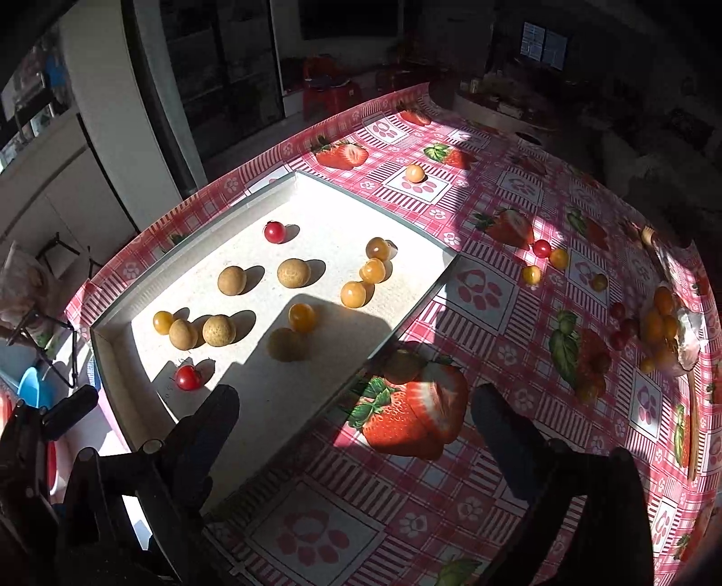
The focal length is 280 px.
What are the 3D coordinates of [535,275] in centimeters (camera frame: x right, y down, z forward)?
(17.8, -3.1, 22.8)

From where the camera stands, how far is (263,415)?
178mm

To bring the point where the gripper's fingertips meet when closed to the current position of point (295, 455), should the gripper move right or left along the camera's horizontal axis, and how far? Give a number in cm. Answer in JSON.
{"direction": "left", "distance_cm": 4.1}

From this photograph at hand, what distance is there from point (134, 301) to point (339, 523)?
0.264 metres

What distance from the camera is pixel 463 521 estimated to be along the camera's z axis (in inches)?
5.33

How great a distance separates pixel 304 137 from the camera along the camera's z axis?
32.4cm

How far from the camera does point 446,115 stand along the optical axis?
495mm

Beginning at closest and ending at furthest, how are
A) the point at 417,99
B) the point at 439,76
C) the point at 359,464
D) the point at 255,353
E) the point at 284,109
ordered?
1. the point at 359,464
2. the point at 255,353
3. the point at 417,99
4. the point at 284,109
5. the point at 439,76

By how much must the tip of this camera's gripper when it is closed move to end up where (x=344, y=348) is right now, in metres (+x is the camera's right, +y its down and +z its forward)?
(-0.008, -0.006, 0.077)

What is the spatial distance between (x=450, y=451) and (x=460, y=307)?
120mm

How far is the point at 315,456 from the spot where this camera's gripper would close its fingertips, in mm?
78

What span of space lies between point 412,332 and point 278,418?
12.1cm

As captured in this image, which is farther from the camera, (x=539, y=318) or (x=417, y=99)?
(x=417, y=99)

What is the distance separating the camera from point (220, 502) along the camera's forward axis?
0.135 metres

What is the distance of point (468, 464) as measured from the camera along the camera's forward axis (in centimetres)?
15.9

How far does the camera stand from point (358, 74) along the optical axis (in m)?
2.073

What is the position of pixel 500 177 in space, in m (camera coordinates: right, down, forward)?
(0.227, -0.201, 0.352)

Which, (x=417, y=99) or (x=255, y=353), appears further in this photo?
(x=417, y=99)

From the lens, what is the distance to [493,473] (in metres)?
0.153

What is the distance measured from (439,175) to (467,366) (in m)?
0.275

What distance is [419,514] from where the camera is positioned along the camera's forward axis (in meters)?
0.142

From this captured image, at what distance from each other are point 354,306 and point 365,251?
0.066 meters

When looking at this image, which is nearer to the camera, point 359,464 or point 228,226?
point 359,464

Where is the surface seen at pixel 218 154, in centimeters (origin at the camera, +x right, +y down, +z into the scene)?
(-91.1, -103.3, 150.4)

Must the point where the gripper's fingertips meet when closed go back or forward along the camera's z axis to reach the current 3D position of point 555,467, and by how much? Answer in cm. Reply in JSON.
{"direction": "back", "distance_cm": 8.0}

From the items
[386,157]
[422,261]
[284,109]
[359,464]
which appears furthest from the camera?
[284,109]

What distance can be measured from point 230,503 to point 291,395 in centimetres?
9.3
